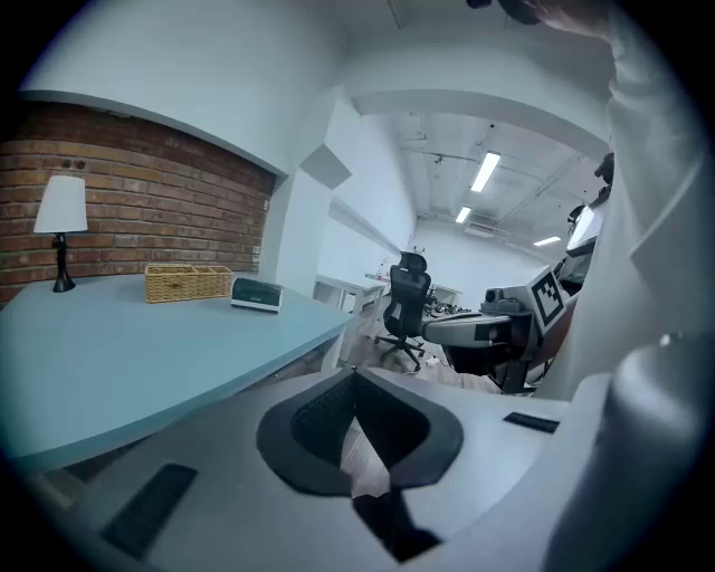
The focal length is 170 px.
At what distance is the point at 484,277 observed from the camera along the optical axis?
168.84 inches

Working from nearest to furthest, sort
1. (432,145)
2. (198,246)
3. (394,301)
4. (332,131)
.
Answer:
(198,246) < (332,131) < (394,301) < (432,145)

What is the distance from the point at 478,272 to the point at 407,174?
11.366ft

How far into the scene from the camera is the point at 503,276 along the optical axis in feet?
13.286

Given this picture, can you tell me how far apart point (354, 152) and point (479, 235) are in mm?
4995

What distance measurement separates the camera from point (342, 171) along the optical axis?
109.1 centimetres

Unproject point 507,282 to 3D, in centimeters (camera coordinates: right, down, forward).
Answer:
(455.7, -15.6, 397.8)

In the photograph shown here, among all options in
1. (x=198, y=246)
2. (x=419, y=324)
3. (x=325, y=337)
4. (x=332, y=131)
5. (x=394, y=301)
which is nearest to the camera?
(x=325, y=337)

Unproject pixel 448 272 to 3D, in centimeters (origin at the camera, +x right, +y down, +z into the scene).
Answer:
(287.7, -46.7, 472.2)

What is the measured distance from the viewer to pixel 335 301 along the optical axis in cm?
227.1

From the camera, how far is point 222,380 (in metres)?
0.224

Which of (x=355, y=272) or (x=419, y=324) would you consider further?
(x=355, y=272)

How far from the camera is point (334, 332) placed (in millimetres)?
570

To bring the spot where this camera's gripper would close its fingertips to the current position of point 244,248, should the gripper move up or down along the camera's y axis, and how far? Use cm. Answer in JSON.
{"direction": "up", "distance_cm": 30.1}

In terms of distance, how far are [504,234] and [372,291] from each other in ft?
17.069

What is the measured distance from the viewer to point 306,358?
1.435 m

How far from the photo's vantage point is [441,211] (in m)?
4.601

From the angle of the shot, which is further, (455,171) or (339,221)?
(455,171)

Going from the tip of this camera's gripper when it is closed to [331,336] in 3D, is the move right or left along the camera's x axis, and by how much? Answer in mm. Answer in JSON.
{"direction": "left", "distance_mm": 84}

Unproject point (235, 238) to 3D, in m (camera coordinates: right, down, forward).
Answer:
(-0.718, -0.297, 0.879)

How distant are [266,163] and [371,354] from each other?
1927 millimetres

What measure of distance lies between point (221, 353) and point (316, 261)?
1.127 meters

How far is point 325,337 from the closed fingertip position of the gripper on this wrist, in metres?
0.432

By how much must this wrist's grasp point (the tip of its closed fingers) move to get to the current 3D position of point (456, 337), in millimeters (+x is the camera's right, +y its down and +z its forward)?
(111, 6, 64)

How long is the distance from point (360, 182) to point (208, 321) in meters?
1.944

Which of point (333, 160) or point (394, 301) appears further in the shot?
point (394, 301)

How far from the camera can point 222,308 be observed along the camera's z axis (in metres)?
0.458
